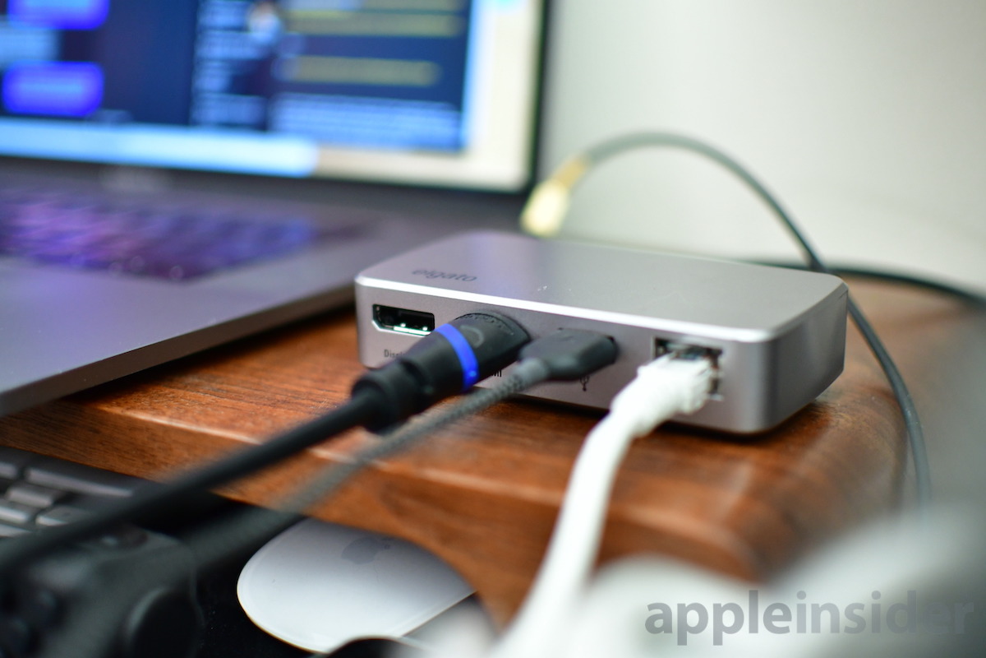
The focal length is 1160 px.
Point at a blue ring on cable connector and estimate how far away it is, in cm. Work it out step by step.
Position in the image: (462, 354)
Edge pixels: (448, 325), (475, 382)
Apparent span = √((475 - 448)² + (382 - 325)²) = 63 px
True span ≈ 1.3 cm
Depth = focal length × true span / apparent span = 1160 × 1.3 / 63 = 23.9 cm
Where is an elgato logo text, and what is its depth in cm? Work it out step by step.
Position in the image: (443, 275)
Edge pixels: (411, 272), (476, 278)
Apparent span = √((476 - 411)² + (278 - 272)²) = 65 px
True span ≈ 1.5 cm
Depth = focal length × true span / apparent span = 1160 × 1.5 / 65 = 26.8 cm
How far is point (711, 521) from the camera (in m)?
0.201
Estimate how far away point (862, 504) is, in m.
0.227
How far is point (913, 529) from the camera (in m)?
0.236
